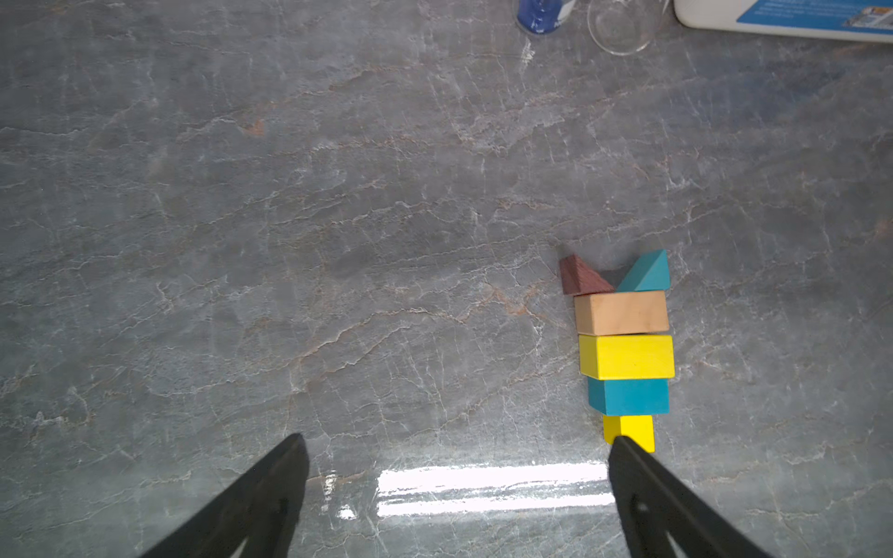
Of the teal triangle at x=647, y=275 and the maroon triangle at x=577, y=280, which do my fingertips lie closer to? The maroon triangle.
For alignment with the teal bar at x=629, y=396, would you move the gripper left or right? Right.
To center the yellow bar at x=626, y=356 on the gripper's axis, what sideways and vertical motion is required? Right by 125 millimetres, down by 63 millimetres.
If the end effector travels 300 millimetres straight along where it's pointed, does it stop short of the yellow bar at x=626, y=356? No.
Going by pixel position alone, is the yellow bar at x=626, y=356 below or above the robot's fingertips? Above.
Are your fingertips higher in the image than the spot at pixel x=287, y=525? Yes.
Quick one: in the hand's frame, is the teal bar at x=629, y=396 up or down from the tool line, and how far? Down by 88 millimetres.
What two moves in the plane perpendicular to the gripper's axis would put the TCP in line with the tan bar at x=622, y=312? Right by 124 millimetres, down by 38 millimetres.
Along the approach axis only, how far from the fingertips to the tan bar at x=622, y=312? 132 millimetres.
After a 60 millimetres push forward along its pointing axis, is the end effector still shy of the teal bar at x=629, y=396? Yes.
